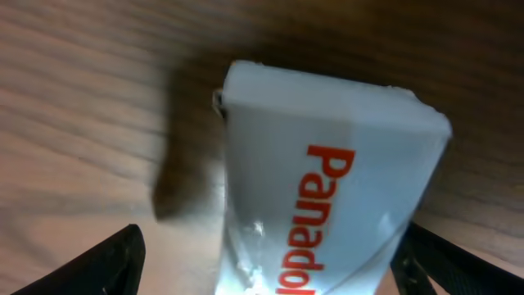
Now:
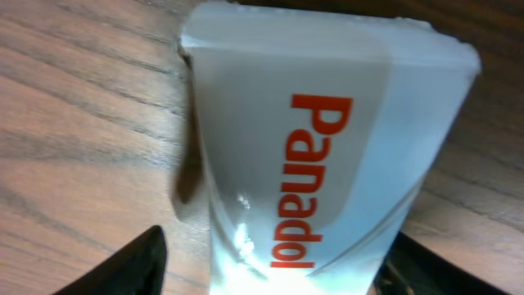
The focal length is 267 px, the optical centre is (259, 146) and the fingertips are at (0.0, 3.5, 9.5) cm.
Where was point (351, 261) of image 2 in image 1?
[349, 289]
